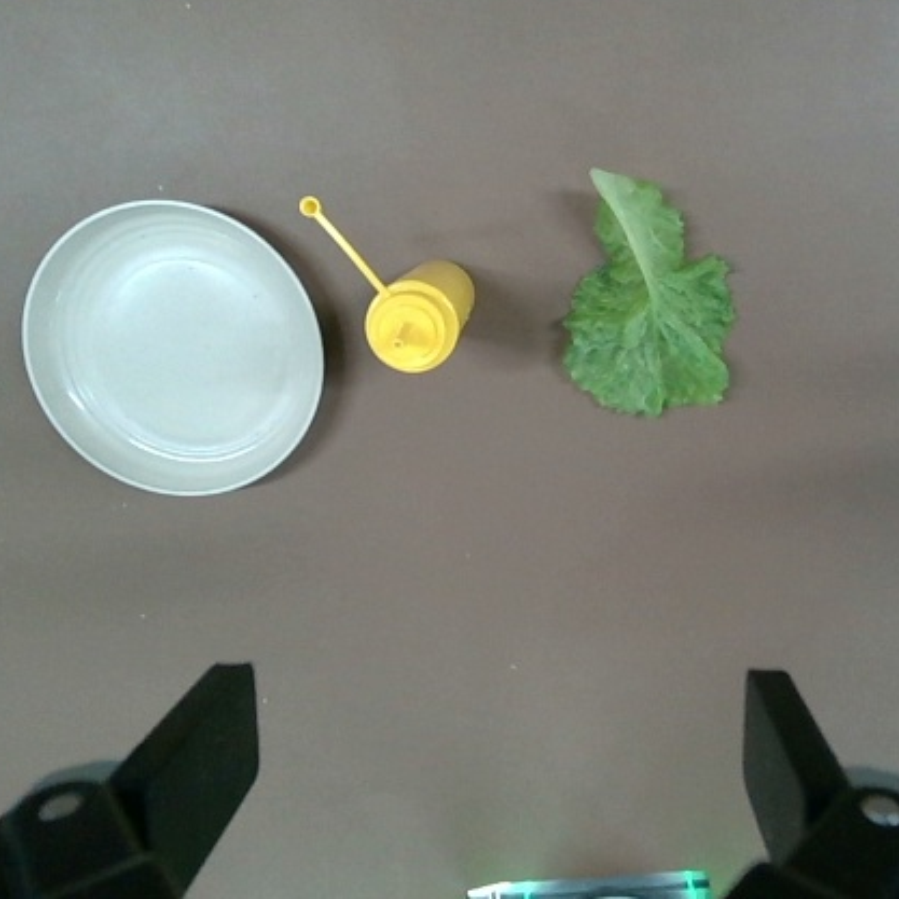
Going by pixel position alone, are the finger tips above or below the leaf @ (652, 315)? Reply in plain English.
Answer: In the picture, the finger tips are below the leaf @ (652, 315).
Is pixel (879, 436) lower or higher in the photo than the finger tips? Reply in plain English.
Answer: In the photo, pixel (879, 436) appears higher than the finger tips.
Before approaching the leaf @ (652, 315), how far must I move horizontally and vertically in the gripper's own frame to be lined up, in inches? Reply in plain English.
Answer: In the tool frame, pointing the fingers straight at the leaf @ (652, 315) calls for a shift of 2.8 in right and 2.4 in up.
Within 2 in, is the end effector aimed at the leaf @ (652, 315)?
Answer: No.
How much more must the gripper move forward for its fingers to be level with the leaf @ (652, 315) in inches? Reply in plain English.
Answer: The forward distance from the fingertips along the approach axis to the leaf @ (652, 315) is 15.2 in.
